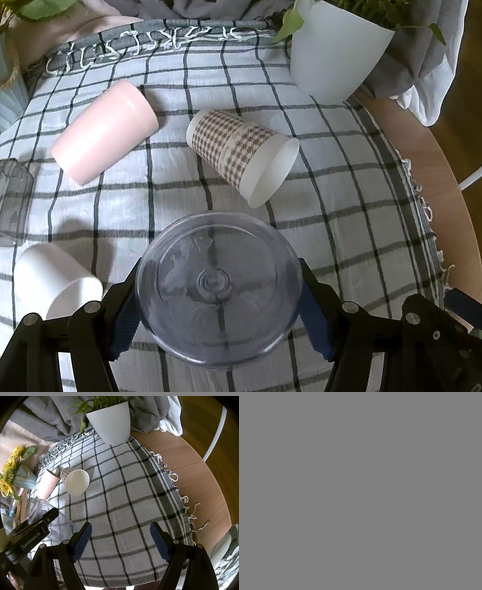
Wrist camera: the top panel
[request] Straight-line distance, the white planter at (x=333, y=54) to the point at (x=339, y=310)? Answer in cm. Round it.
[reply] 30 cm.
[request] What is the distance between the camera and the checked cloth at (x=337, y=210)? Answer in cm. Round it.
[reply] 24 cm.
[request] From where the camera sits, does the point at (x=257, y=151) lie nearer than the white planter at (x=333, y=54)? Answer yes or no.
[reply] Yes.
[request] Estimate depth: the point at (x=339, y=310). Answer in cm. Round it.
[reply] 7 cm.
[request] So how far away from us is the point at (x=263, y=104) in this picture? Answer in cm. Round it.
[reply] 30 cm.
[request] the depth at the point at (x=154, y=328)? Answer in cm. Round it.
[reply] 8 cm.
